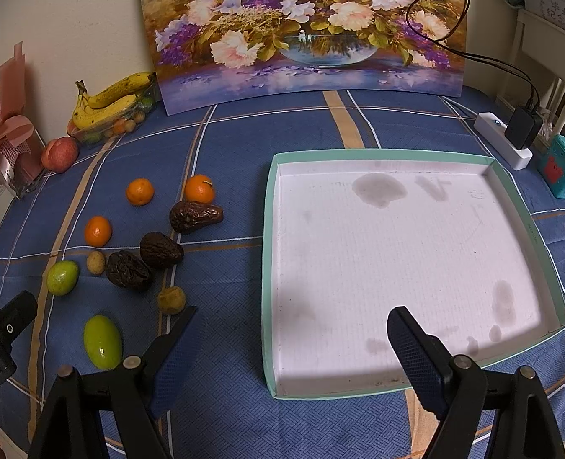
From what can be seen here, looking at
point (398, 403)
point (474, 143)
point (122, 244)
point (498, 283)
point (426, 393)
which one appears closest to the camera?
point (426, 393)

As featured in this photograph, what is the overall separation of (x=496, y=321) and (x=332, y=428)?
0.172m

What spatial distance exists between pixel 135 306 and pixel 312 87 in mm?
420

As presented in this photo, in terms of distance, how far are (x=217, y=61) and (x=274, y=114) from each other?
150 millimetres

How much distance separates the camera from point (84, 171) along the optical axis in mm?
368

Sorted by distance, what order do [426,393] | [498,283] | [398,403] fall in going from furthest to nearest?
[498,283]
[398,403]
[426,393]

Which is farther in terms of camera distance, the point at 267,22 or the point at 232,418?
the point at 267,22

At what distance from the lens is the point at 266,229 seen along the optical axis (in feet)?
0.703

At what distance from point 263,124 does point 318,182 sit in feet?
0.474

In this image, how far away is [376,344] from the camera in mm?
174

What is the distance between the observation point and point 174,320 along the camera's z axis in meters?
0.203

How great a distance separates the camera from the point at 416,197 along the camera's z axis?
0.250 meters

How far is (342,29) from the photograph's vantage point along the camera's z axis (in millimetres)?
322

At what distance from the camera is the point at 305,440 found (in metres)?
0.139

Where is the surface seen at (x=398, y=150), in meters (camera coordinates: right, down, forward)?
(0.128, -0.089, 0.255)

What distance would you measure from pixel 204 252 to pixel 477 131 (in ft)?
1.507

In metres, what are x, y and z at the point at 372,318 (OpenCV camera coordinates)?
(0.072, 0.071, 0.186)

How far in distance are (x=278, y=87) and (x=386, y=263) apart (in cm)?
35.0

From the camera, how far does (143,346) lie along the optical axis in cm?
19.1

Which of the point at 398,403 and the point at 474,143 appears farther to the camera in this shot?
the point at 474,143

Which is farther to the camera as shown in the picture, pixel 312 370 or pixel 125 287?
pixel 125 287

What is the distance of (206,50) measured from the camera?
34.5 cm

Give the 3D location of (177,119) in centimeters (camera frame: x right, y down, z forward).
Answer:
(-18.9, -19.9, 40.4)
